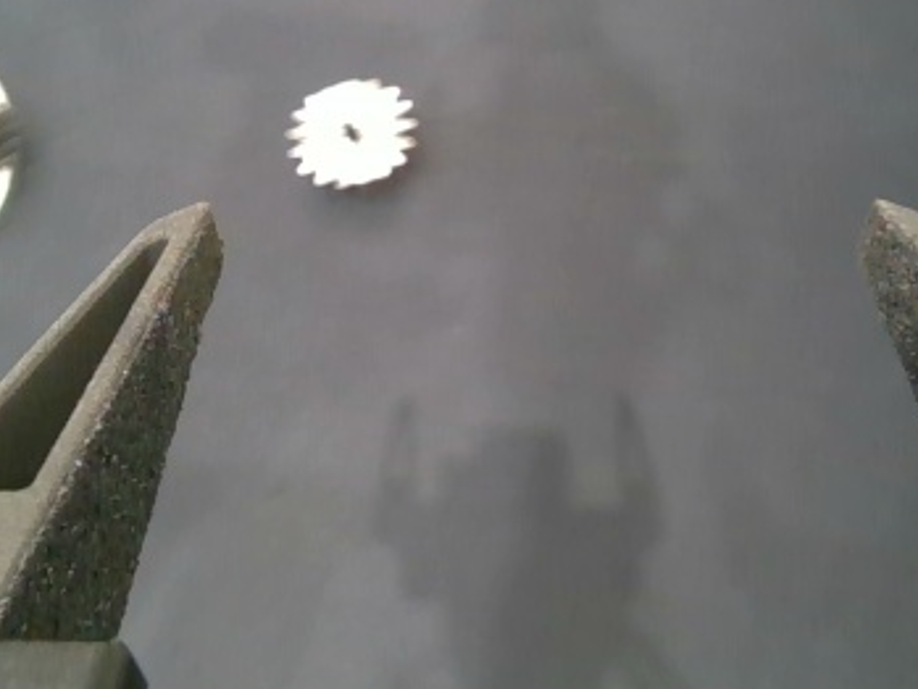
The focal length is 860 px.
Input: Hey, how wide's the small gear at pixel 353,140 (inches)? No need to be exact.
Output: 2 in
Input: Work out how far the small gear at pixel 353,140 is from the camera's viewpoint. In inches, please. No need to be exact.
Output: 16 in
